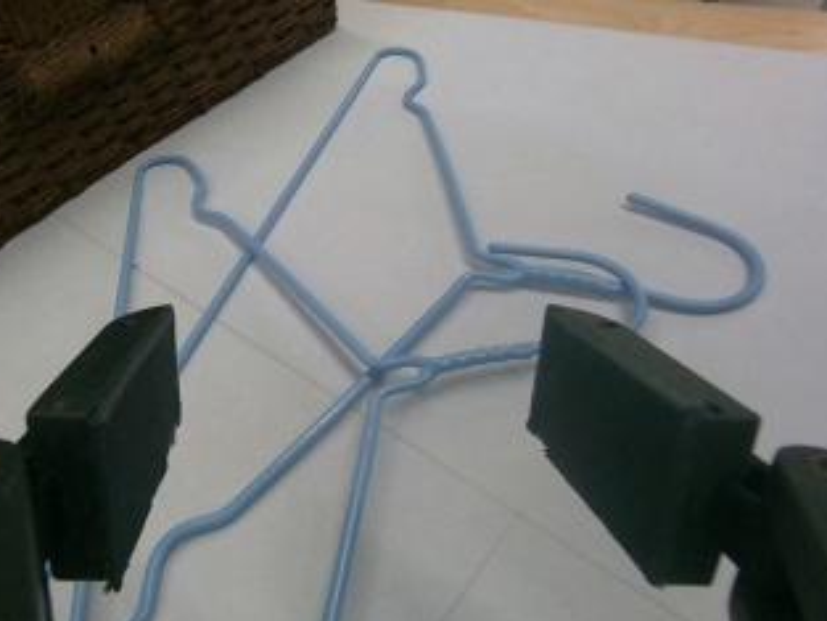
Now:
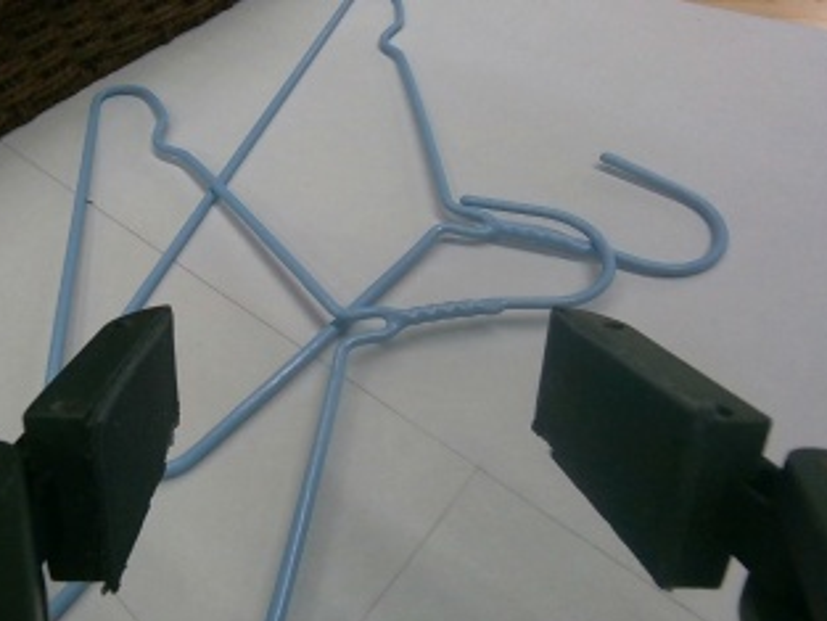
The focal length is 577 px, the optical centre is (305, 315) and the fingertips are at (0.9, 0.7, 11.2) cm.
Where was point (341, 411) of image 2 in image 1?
[378, 458]
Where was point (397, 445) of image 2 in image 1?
[436, 492]
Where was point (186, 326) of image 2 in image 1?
[227, 378]
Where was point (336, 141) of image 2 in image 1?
[366, 197]
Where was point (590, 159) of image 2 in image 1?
[617, 200]
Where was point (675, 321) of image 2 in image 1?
[715, 357]
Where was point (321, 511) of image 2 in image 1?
[361, 558]
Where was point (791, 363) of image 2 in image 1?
out of view
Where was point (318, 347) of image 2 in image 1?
[354, 397]
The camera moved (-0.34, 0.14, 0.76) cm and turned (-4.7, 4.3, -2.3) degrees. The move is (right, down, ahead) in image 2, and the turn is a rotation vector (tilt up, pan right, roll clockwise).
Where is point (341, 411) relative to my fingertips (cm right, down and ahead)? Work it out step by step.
Match in image 1: (378, 458)
Lens distortion: small
With the camera's turn undone = (378, 458) rotated by (4.7, -4.3, 2.3) degrees = (329, 410)
Parallax in x = 329 - 341 = -12 px
Pixels from centre = 329 - 305 = 24 px
Depth = (focal length × move right - pixels from centre × move ahead) / parallax = (577 × (-0.34) - 24 × 0.76) / (-12) = (-196.18 - 18.24) / (-12) = -214.42 / (-12) = 17.9 cm
Right of the camera = (x - centre x) × depth / focal length = (341 - 305) × 17.9 / 577 = 1.1 cm
Down from the camera = (y - centre y) × depth / focal length = (411 - 315) × 17.9 / 577 = 3.0 cm
From the fingertips = (right, down, depth) - fingertips = (1.1, 3.0, 17.9) - (0.9, 0.7, 11.2) = (0.2, 2.3, 6.7) cm
Between the fingers? no
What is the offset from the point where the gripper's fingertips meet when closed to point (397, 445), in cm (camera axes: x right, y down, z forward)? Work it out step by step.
Match in image 1: (436, 492)
Lens distortion: small
With the camera's turn undone = (436, 492) rotated by (4.7, -4.3, 2.3) degrees = (383, 443)
Parallax in x = 383 - 397 = -14 px
Pixels from centre = 383 - 305 = 78 px
Depth = (focal length × move right - pixels from centre × move ahead) / parallax = (577 × (-0.34) - 78 × 0.76) / (-14) = (-196.18 - 59.28) / (-14) = -255.46 / (-14) = 18.2 cm
Right of the camera = (x - centre x) × depth / focal length = (397 - 305) × 18.2 / 577 = 2.9 cm
Down from the camera = (y - centre y) × depth / focal length = (445 - 315) × 18.2 / 577 = 4.1 cm
From the fingertips = (right, down, depth) - fingertips = (2.9, 4.1, 18.2) - (0.9, 0.7, 11.2) = (2.0, 3.4, 7.0) cm
Between the fingers? no
